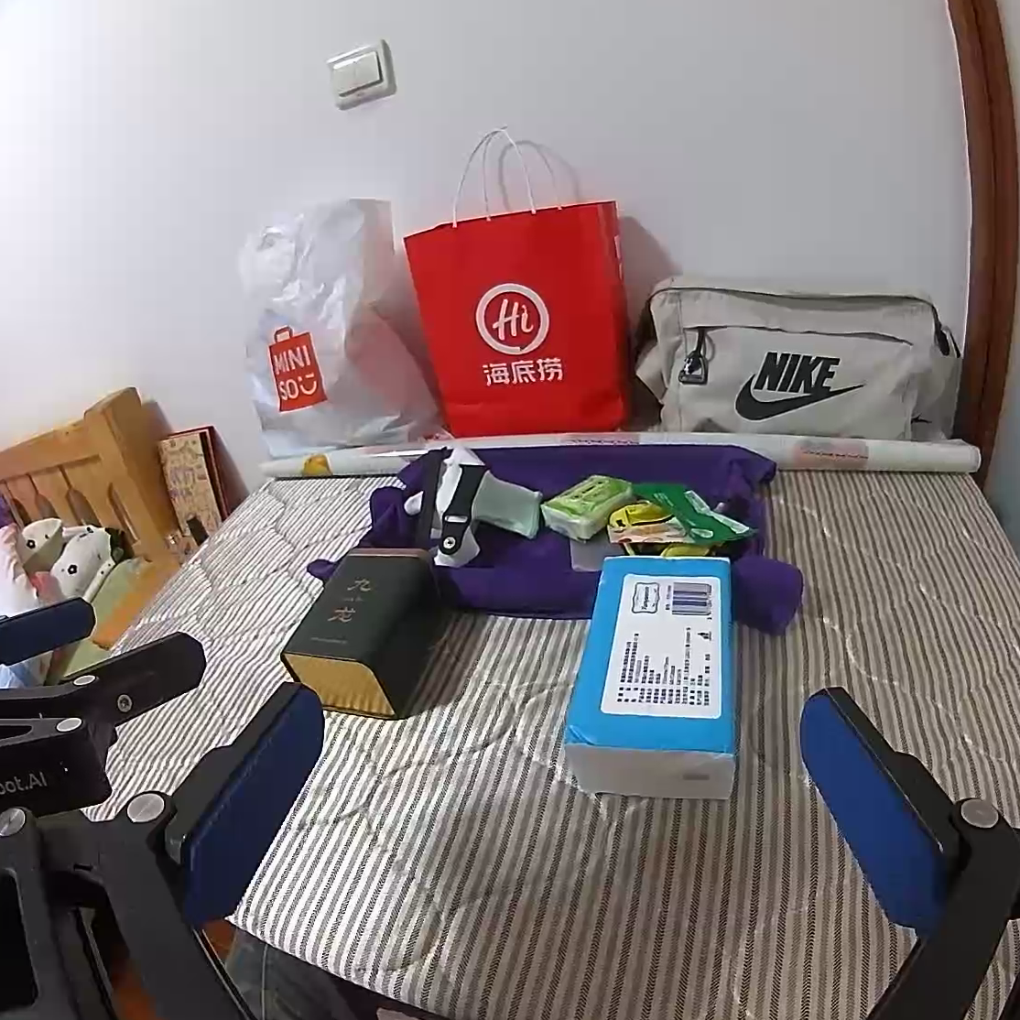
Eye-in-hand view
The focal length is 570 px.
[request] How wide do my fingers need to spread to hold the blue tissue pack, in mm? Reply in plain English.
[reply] Best guess: 89 millimeters.
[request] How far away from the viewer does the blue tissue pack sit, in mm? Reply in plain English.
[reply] It's about 311 millimeters away.
